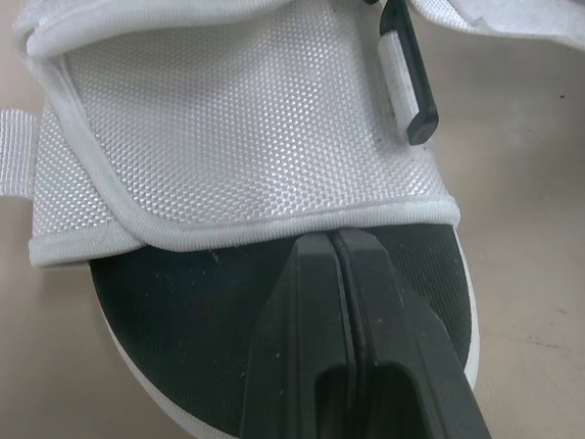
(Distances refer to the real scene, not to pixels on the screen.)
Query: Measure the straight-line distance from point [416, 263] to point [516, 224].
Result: My estimate is 6.1 cm.
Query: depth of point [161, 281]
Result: Approximately 9.7 cm.
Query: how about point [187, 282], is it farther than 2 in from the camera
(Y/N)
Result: Y
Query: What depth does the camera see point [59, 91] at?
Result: Depth: 10.8 cm.
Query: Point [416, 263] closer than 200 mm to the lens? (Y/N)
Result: Y
